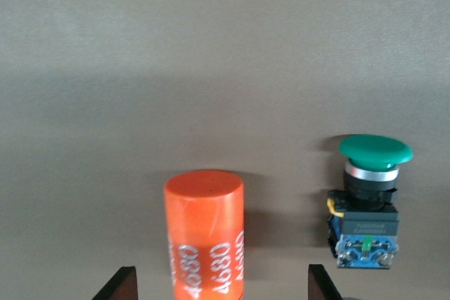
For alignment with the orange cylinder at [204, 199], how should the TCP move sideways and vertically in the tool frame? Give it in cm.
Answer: Left: 1.0cm, up: 4.3cm
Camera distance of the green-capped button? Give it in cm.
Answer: 15.6cm
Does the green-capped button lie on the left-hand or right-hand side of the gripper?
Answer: Right
